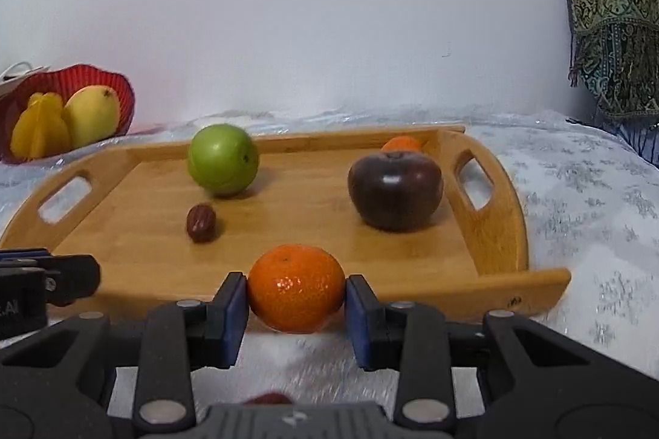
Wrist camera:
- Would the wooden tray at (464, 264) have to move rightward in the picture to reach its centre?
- No
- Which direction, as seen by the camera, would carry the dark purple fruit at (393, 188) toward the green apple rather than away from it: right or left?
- Left
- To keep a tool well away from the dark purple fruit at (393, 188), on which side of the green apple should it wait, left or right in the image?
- Left
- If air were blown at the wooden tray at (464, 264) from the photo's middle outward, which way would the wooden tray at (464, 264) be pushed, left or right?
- Right
